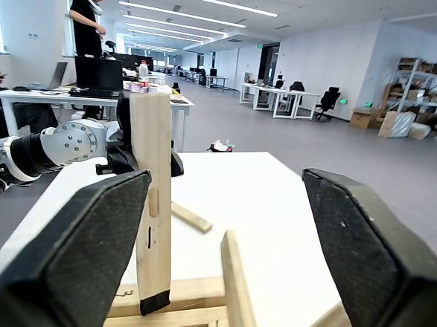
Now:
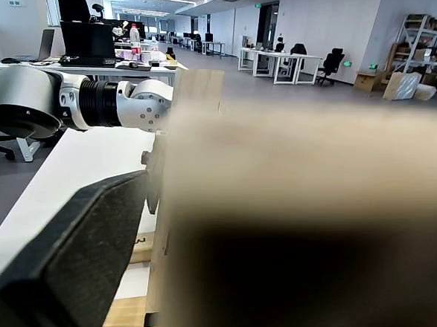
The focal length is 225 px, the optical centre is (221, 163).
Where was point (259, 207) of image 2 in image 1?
moved
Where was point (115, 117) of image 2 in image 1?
moved
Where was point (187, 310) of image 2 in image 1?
moved
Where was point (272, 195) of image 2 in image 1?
moved
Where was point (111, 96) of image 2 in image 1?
moved
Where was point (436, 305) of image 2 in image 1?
on the gripper
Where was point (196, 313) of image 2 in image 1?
out of view
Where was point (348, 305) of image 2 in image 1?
out of view
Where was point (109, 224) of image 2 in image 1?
on the gripper
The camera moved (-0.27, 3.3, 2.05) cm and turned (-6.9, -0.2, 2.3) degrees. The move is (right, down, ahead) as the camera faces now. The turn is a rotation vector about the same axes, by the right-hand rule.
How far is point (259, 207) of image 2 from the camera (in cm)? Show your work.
Same point in image 1: it moved, so can't triangulate
Depth ~ 7.4 cm
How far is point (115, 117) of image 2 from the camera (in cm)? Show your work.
Same point in image 1: it moved, so can't triangulate
Depth ~ 28.8 cm
